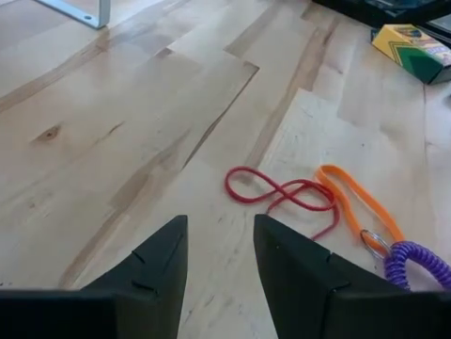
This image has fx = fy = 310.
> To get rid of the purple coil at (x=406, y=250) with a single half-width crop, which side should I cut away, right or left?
right
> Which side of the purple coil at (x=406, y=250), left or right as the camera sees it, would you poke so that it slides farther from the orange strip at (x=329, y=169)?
left
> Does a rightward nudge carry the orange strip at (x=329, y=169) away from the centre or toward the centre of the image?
away from the centre
